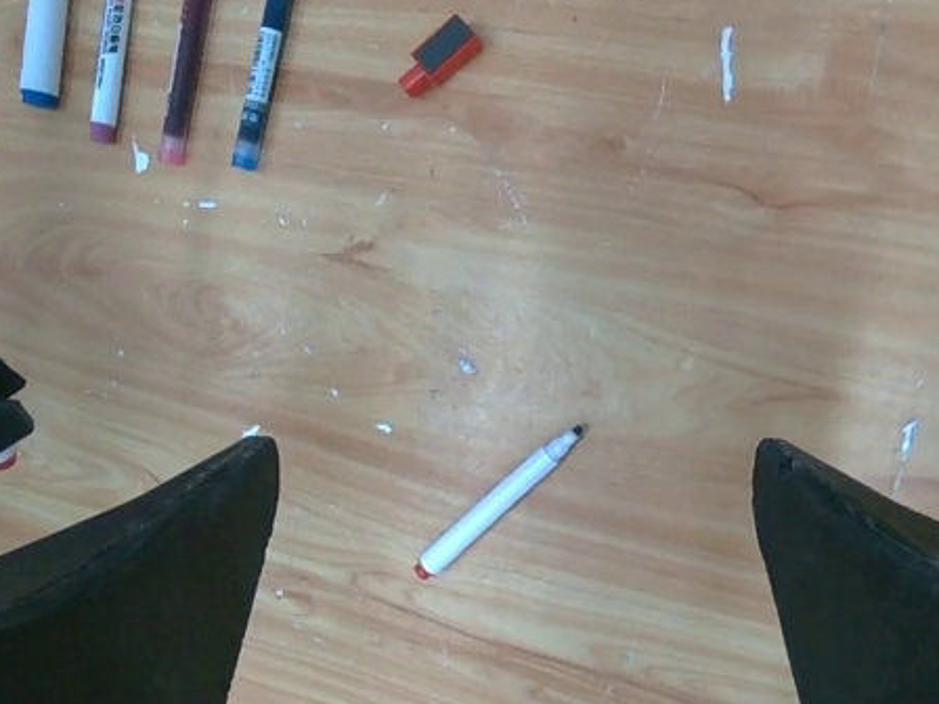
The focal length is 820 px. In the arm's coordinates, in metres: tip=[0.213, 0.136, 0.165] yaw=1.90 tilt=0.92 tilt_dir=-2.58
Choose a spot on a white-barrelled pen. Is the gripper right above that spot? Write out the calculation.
White-barrelled pen: pixel (548, 457)
Where the gripper would land: (623, 409)
Offset right in the picture ≈ -0.027 m
Offset up in the picture ≈ -0.018 m
Picture right, in the arm's axes = (cos(yaw), sin(yaw)) = (cos(1.90), sin(1.90)) = (-0.323, 0.946)
Picture up, in the arm's axes = (-sin(yaw), cos(yaw)) = (-0.946, -0.323)
Move = offset right × picture right + offset up × picture up = -0.027 × (-0.323, 0.946) + (-0.018) × (-0.946, -0.323) = (0.026, -0.020) m
Target = tip + move = (0.213, 0.136) + (0.026, -0.020) = (0.239, 0.116) m
Distance to move = √(0.026² + (-0.020)²) = 0.033 m
Lined up (within 0.02 m)? 0.033 ≥ 0.02, so no
